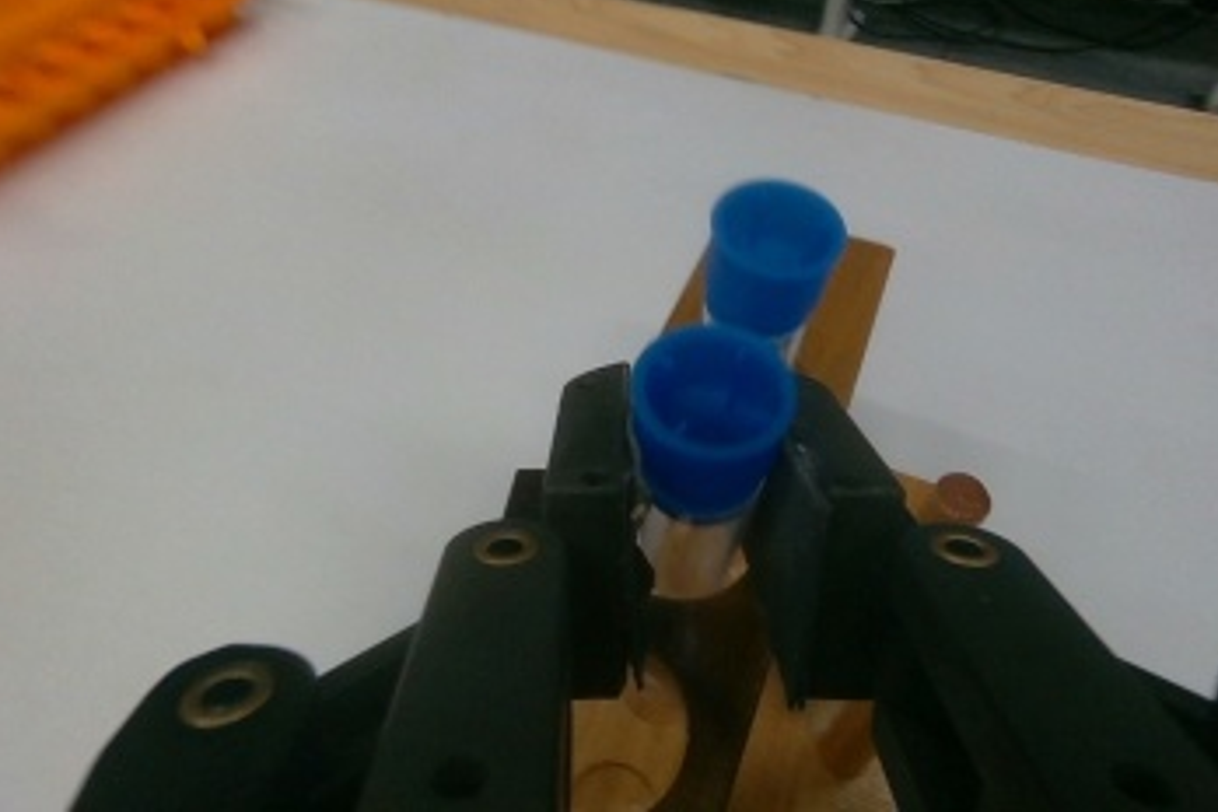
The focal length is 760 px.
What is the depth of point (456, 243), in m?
0.282
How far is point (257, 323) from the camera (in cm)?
25.8
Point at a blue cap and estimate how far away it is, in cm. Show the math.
Location: (712, 376)
Opposite edges: (714, 327), (714, 519)
Span in pixels = 519 − 327 = 192 px
Real span ≈ 2.2 cm
Distance from the camera = focal length × real span ÷ span in pixels = 760 × 2.2 ÷ 192 = 8.7 cm
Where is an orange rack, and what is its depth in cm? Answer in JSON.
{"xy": [12, 50], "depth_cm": 30.1}
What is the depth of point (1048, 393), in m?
0.232
